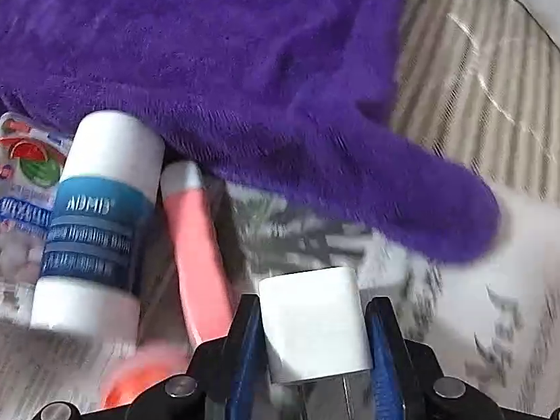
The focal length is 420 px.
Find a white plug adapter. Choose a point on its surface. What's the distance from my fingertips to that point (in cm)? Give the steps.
Where the fingertips would meet: at (318, 316), depth ~ 12.9 cm
White plug adapter: at (312, 329), depth ~ 9.7 cm
Ahead = object depth - fingertip depth = 9.7 - 12.9 = -3.2 cm
Right of the fingertips ~ -0.2 cm
Down from the fingertips ~ -0.6 cm
Total distance = sqrt(ahead**2 + right**2 + down**2) = sqrt((-3.2)**2 + (-0.2)**2 + (-0.6)**2) = 3.3 cm
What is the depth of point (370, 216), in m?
0.132
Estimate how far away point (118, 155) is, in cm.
12.3
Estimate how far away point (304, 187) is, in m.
0.136
